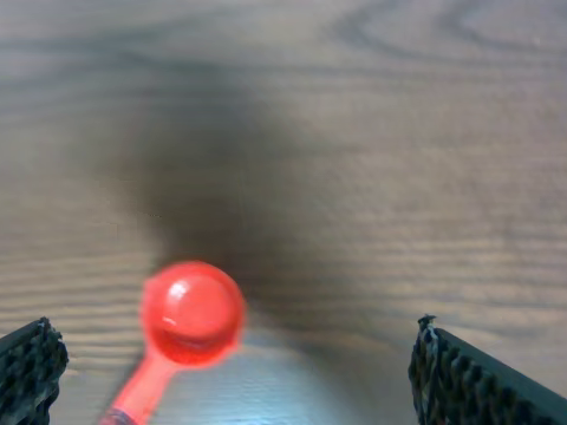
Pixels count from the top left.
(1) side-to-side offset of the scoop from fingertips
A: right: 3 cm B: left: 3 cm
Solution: B
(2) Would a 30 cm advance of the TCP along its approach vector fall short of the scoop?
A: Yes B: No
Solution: B
